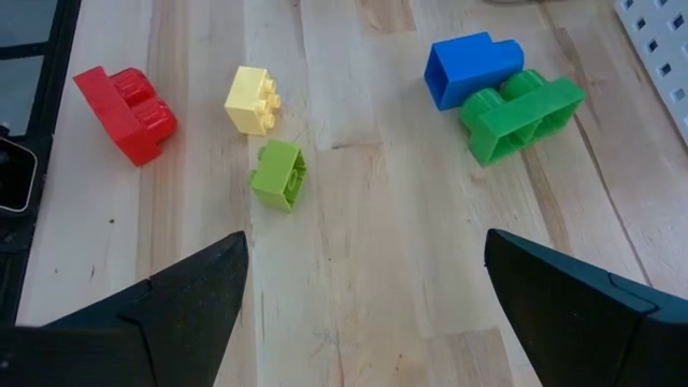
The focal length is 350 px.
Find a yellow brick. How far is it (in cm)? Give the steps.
Pixel: (253, 100)
Edge pixels: (244, 134), (262, 67)
Span in pixels = √((262 - 244)² + (134 - 67)²) = 69 px
Physical span ≈ 4.5 cm
Depth = focal length × physical span / span in pixels = 350 × 4.5 / 69 = 22.8 cm
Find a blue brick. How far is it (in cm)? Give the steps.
Pixel: (473, 67)
Edge pixels: (461, 37), (483, 87)
Span in pixels = √((483 - 461)² + (87 - 37)²) = 55 px
Physical span ≈ 3.6 cm
Depth = focal length × physical span / span in pixels = 350 × 3.6 / 55 = 22.9 cm
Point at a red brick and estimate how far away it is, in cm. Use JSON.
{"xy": [124, 113], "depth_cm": 21.5}
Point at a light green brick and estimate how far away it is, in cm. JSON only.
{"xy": [280, 172], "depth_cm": 19.6}
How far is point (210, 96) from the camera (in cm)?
25.5
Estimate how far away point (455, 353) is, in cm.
18.7
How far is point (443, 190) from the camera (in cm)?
22.1
